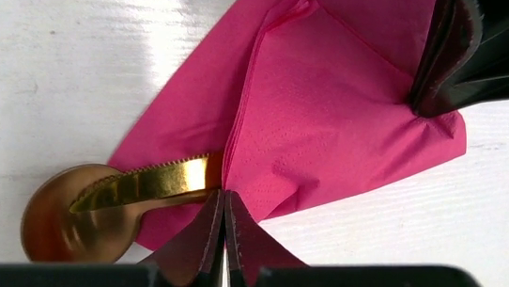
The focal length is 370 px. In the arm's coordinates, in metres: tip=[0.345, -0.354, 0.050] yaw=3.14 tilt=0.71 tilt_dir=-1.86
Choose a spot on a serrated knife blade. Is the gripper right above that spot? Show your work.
Serrated knife blade: at (150, 180)
Spot straight below the gripper: (199, 184)
Error right in the picture ≈ -0.022 m
Error up in the picture ≈ 0.003 m
Picture right, in the arm's axes = (cos(yaw), sin(yaw)) = (cos(3.14), sin(3.14)) = (-1.000, 0.002)
Picture up, in the arm's axes = (-sin(yaw), cos(yaw)) = (-0.002, -1.000)
Move = error right × picture right + error up × picture up = -0.022 × (-1.000, 0.002) + 0.003 × (-0.002, -1.000) = (0.022, -0.003) m
Goal = tip + move = (0.345, -0.354) + (0.022, -0.003) = (0.367, -0.357) m
Length of the move = √(0.022² + (-0.003)²) = 0.022 m
Lined up (within 0.02 m)? 0.022 ≥ 0.02, so no
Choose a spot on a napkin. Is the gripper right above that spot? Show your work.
Napkin: at (330, 103)
Spot straight below the gripper: (199, 184)
Error right in the picture ≈ 0.067 m
Error up in the picture ≈ 0.036 m
Picture right, in the arm's axes = (cos(yaw), sin(yaw)) = (cos(3.14), sin(3.14)) = (-1.000, 0.002)
Picture up, in the arm's axes = (-sin(yaw), cos(yaw)) = (-0.002, -1.000)
Move = error right × picture right + error up × picture up = 0.067 × (-1.000, 0.002) + 0.036 × (-0.002, -1.000) = (-0.067, -0.036) m
Goal = tip + move = (0.345, -0.354) + (-0.067, -0.036) = (0.278, -0.390) m
Length of the move = √((-0.067)² + (-0.036)²) = 0.076 m
Lined up (within 0.02 m)? 0.076 ≥ 0.02, so no
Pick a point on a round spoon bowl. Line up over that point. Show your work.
Round spoon bowl: at (56, 225)
Spot straight below the gripper: (199, 184)
Error right in the picture ≈ -0.061 m
Error up in the picture ≈ -0.010 m
Picture right, in the arm's axes = (cos(yaw), sin(yaw)) = (cos(3.14), sin(3.14)) = (-1.000, 0.002)
Picture up, in the arm's axes = (-sin(yaw), cos(yaw)) = (-0.002, -1.000)
Move = error right × picture right + error up × picture up = -0.061 × (-1.000, 0.002) + (-0.010) × (-0.002, -1.000) = (0.061, 0.010) m
Goal = tip + move = (0.345, -0.354) + (0.061, 0.010) = (0.406, -0.344) m
Length of the move = √(0.061² + 0.010²) = 0.062 m
Lined up before the move (within 0.02 m)? 0.062 ≥ 0.02, so no
